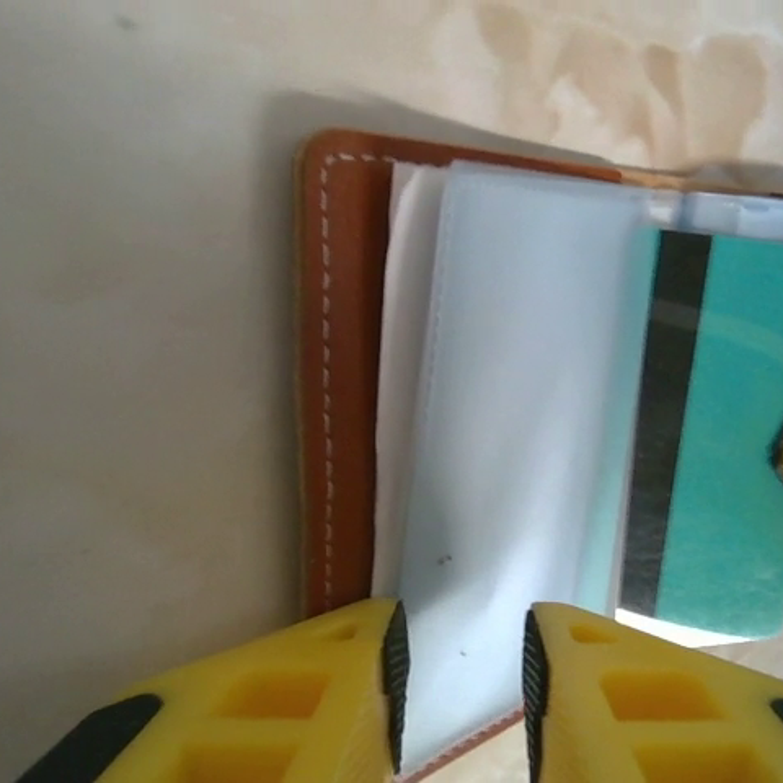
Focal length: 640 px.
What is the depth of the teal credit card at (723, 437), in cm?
13.4
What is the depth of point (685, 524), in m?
0.132
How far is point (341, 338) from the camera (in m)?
0.083
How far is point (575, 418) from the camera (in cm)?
11.2
